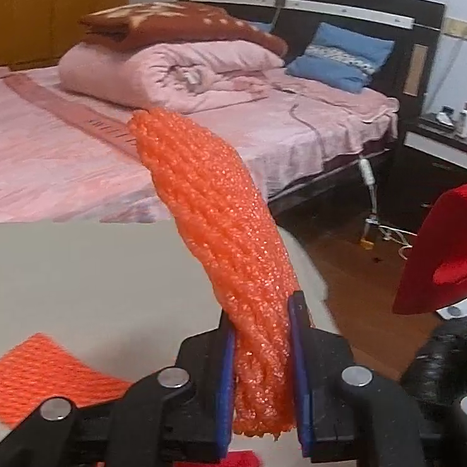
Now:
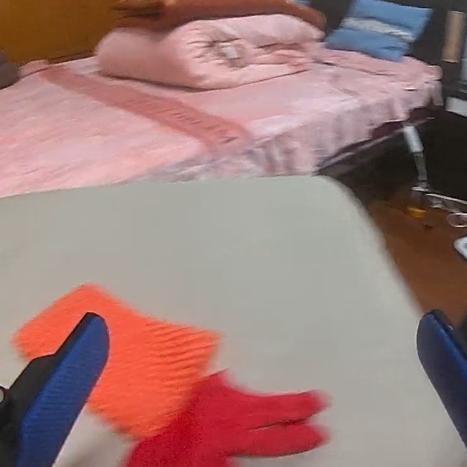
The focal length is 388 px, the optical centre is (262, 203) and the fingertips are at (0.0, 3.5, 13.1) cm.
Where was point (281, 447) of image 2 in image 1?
out of view
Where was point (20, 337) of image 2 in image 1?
out of view
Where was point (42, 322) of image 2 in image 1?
[0, 370]
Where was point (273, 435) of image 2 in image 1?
out of view
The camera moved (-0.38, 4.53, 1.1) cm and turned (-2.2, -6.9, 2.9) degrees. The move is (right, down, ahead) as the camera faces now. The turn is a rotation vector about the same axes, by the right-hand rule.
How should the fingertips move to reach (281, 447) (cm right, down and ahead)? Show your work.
Match in image 1: out of view, so can't triangulate
Estimated depth ≈ 21.0 cm
Right of the camera ≈ 1.2 cm
Down from the camera ≈ 15.4 cm
Offset = (right, down, depth) - fingertips = (1.2, 15.4, 21.0) - (0.0, 3.5, 13.1) = (1.2, 11.9, 7.9) cm
Between the fingers? no
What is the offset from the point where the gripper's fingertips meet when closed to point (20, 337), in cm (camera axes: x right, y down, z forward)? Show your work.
Match in image 1: out of view, so can't triangulate
Estimated depth ≈ 25.4 cm
Right of the camera ≈ -19.5 cm
Down from the camera ≈ 10.8 cm
Offset = (right, down, depth) - fingertips = (-19.5, 10.8, 25.4) - (0.0, 3.5, 13.1) = (-19.5, 7.3, 12.3) cm
Between the fingers? no
